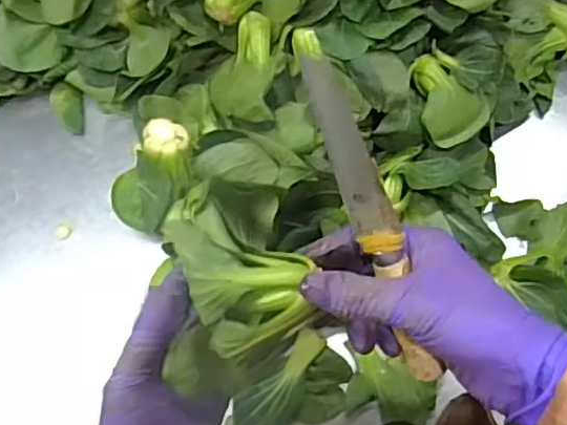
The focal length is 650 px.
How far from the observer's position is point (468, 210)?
56.5 cm

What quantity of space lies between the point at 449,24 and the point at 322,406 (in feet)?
1.15

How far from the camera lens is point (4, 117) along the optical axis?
0.70m

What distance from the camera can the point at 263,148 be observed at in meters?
0.50

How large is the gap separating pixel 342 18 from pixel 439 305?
1.027 ft

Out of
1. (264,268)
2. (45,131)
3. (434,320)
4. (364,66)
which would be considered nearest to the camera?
(434,320)

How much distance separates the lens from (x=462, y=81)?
1.825 ft

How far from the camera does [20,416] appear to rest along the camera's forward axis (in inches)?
23.62

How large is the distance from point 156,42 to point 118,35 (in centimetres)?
3.9

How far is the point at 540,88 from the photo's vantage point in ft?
2.04

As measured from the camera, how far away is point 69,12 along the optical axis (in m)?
0.61

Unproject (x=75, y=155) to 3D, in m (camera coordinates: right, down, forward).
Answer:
(-0.202, -0.056, 0.678)

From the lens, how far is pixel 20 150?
0.69 metres

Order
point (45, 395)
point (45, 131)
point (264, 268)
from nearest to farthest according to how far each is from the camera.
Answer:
point (264, 268) < point (45, 395) < point (45, 131)

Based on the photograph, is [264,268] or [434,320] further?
[264,268]

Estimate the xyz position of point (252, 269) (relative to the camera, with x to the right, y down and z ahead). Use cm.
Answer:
(-1.6, 3.1, 35.6)

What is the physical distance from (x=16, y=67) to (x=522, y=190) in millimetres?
489

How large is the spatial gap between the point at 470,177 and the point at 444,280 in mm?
271

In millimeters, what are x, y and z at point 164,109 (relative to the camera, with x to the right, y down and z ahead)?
(-104, -92, 604)

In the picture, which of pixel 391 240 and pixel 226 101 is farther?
pixel 226 101

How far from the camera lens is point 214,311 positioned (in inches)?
14.17

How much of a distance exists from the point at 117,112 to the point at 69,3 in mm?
115

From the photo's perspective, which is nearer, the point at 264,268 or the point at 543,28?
the point at 264,268
